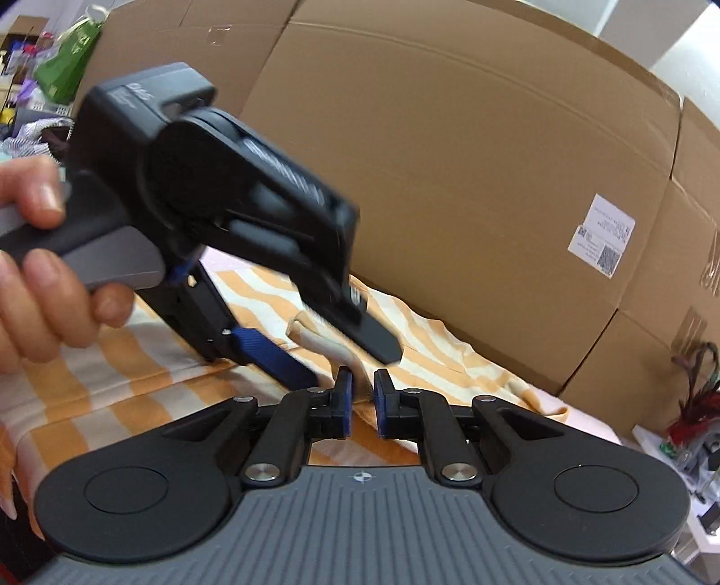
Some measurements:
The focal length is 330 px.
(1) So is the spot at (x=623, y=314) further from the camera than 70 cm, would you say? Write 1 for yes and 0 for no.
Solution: 0
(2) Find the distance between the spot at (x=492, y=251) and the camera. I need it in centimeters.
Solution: 42.5
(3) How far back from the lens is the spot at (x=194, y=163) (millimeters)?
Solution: 100
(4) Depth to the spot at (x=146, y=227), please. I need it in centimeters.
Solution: 11.4
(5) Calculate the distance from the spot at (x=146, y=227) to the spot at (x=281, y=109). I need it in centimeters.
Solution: 46.7
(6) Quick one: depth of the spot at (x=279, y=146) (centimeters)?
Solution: 50.3
